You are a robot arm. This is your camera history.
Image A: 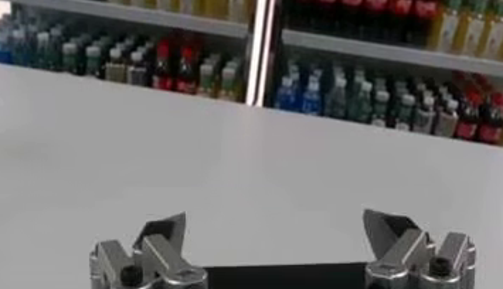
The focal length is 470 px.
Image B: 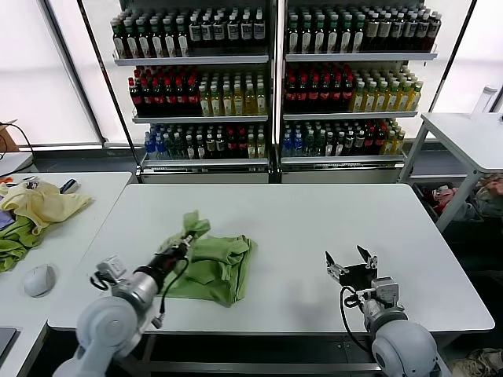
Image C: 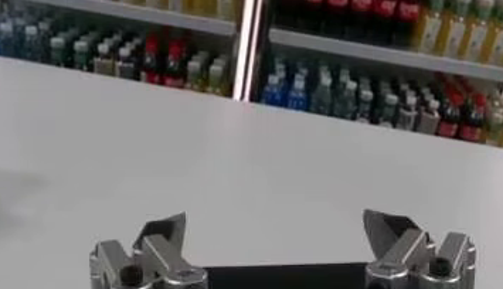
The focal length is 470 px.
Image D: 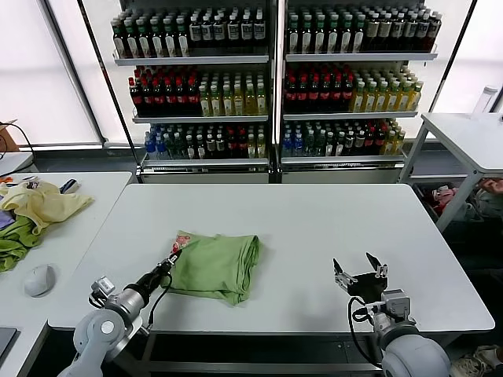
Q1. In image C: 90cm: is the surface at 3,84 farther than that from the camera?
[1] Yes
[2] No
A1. 2

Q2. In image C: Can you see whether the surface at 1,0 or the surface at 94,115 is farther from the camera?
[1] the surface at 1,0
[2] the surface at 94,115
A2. 1

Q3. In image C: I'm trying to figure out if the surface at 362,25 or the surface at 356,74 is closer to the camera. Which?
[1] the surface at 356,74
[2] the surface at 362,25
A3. 2

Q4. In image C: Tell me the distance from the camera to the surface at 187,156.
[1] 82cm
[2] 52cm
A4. 2

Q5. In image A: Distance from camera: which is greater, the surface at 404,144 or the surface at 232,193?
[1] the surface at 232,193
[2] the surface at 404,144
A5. 2

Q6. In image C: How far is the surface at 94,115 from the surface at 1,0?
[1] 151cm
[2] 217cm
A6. 1

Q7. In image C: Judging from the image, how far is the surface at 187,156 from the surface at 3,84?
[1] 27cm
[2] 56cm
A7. 1

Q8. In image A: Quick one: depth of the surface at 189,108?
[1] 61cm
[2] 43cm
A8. 1

